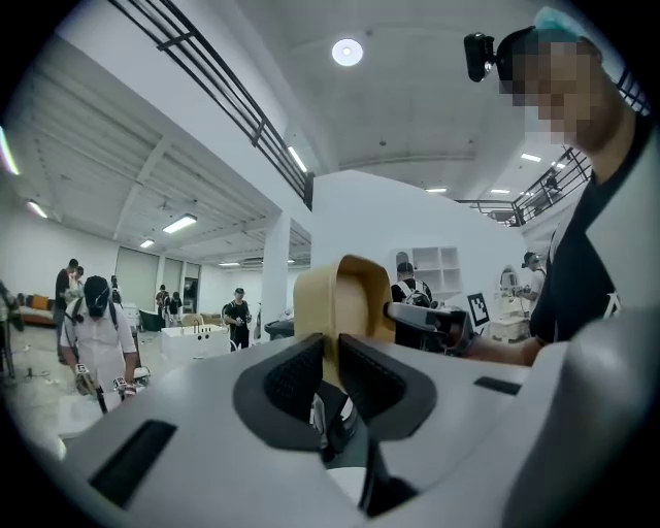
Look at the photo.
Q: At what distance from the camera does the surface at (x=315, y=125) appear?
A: 135.6 inches
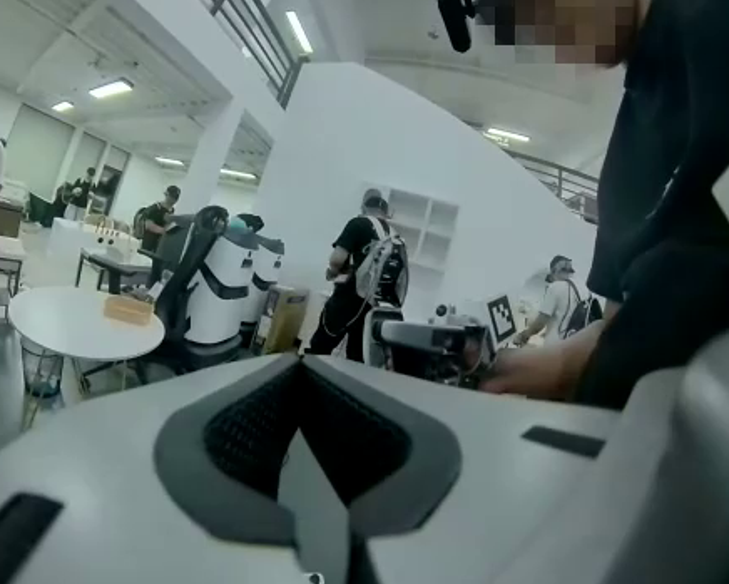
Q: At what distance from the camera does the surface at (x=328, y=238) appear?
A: 107.7 inches
